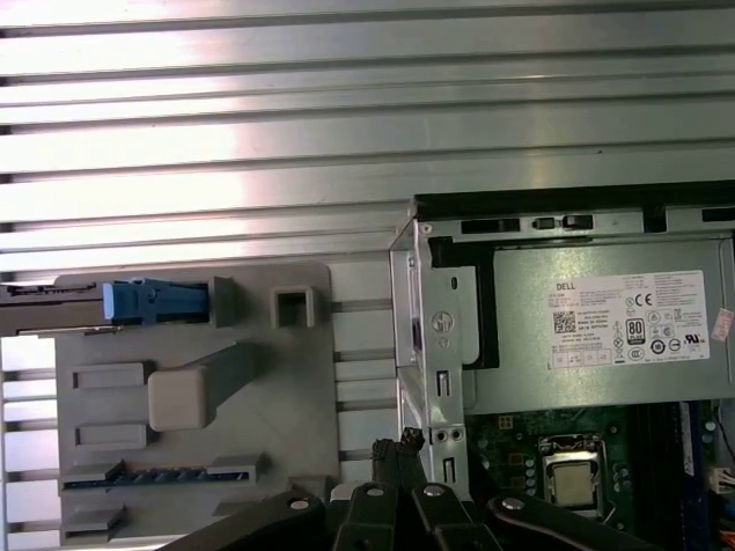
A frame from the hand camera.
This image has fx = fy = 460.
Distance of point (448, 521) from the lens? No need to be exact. 4 inches
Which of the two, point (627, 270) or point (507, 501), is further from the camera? Point (627, 270)
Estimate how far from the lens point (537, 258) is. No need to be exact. 8 inches
